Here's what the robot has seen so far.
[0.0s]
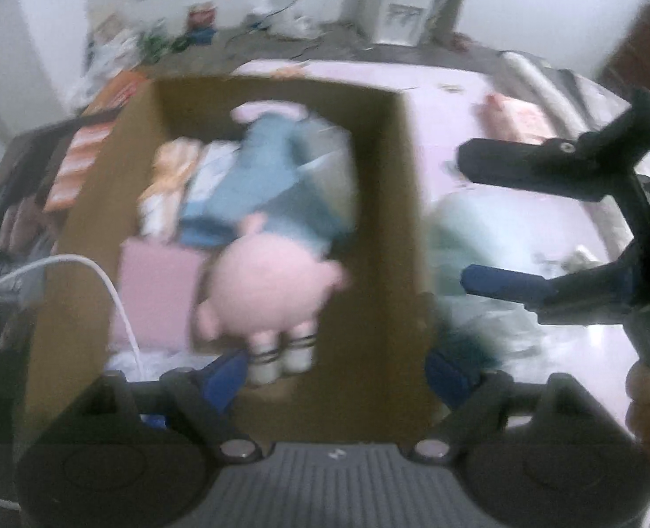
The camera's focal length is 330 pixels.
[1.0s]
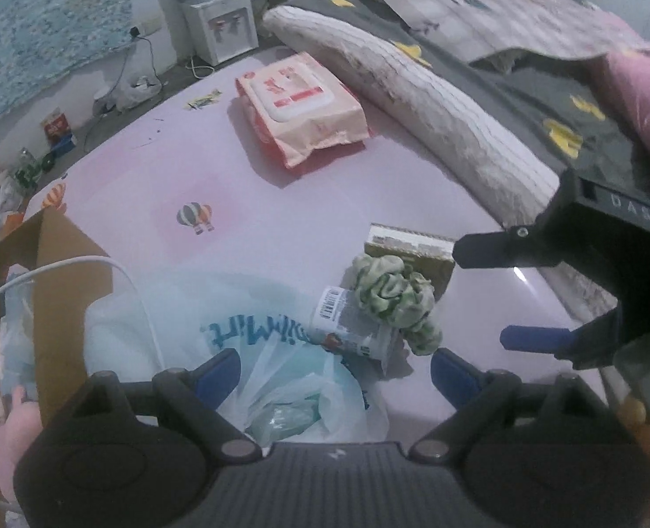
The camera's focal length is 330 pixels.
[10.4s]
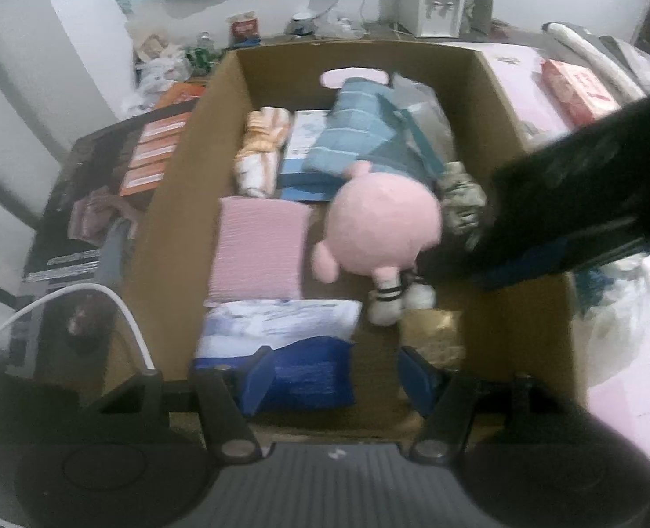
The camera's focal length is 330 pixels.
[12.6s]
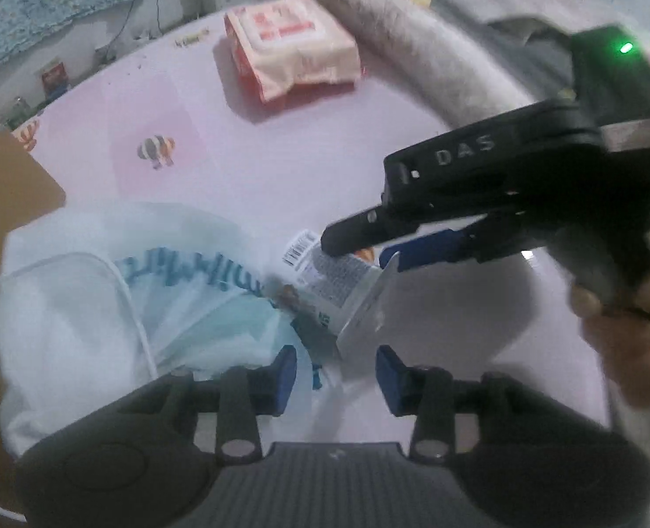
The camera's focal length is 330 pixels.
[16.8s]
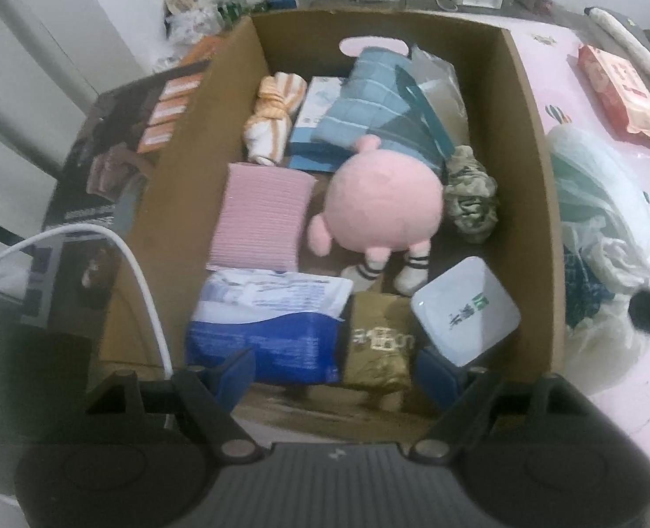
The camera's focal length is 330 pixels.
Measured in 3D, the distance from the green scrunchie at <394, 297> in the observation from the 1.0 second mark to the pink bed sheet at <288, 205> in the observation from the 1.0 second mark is 17.5 centimeters.
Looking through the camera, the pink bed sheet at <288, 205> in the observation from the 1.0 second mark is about 33.6 centimeters away.
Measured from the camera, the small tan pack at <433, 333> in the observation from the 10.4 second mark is 22.7 centimeters away.
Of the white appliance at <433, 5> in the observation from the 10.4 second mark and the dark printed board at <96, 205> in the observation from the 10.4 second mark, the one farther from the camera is the white appliance.
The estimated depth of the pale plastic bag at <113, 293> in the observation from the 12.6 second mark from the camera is 13.1 centimeters.
